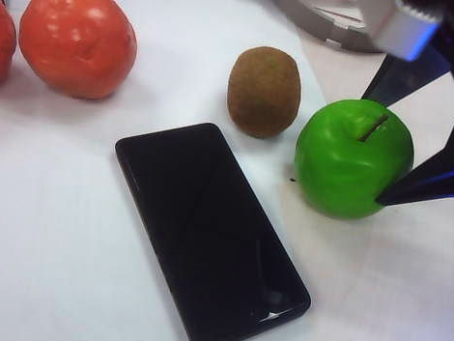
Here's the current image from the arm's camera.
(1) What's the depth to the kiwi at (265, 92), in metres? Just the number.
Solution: 0.320
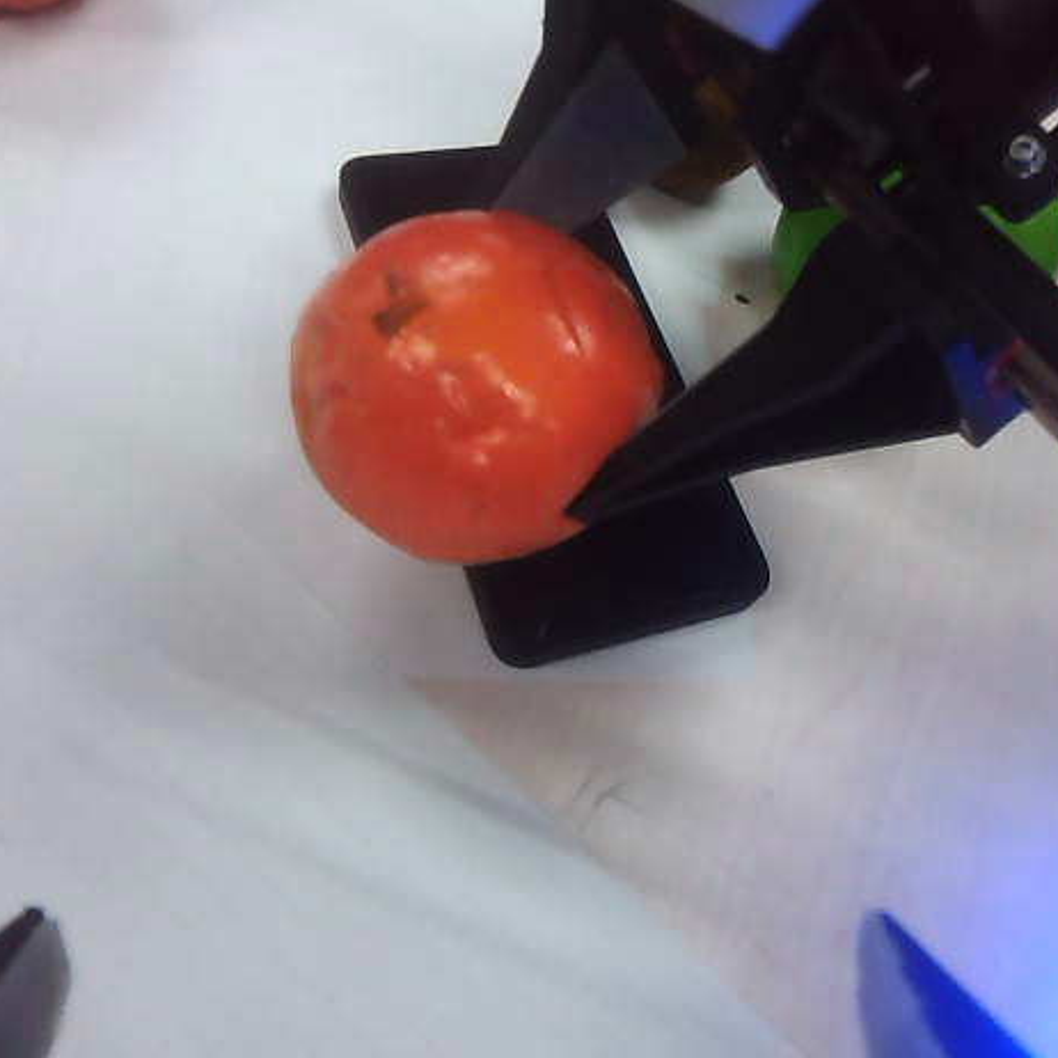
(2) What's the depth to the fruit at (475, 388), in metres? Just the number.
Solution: 0.192
